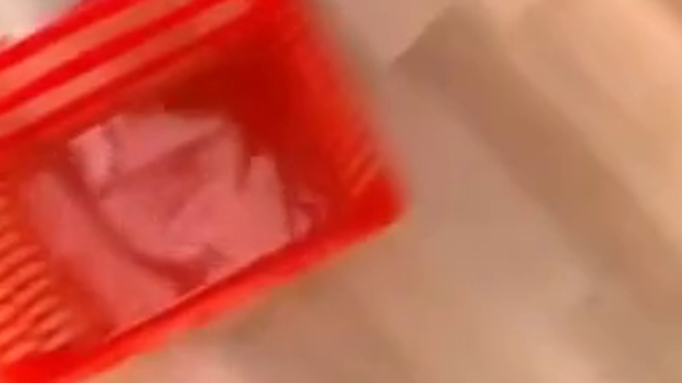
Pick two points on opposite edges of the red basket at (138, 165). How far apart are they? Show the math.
Physical span ≈ 11.4 cm
Opposite edges: (58, 20), (209, 315)
Apparent span = √((209 − 58)² + (315 − 20)²) = 331 px
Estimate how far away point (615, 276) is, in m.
0.34
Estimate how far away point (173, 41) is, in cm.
33.1
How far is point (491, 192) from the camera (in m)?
0.34
